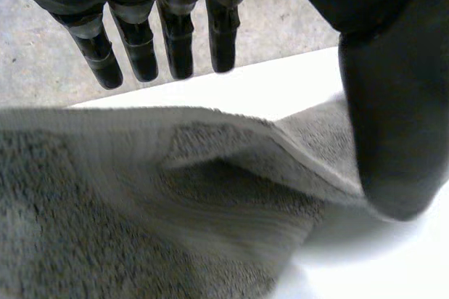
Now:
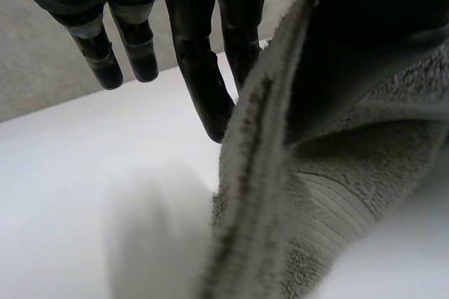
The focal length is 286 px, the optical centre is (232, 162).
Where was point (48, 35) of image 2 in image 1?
out of view
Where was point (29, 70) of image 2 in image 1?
out of view
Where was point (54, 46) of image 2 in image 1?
out of view
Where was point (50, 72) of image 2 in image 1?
out of view
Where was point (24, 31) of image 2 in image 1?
out of view
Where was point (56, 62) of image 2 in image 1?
out of view
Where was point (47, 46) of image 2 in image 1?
out of view
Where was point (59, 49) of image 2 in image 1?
out of view
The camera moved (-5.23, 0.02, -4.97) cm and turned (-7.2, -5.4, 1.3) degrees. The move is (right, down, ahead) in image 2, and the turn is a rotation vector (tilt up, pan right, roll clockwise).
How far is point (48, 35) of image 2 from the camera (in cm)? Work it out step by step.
Match in image 1: out of view, so can't triangulate
Estimated depth ≈ 54.0 cm
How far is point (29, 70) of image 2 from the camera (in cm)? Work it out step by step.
Match in image 1: out of view, so can't triangulate
Estimated depth ≈ 55.1 cm
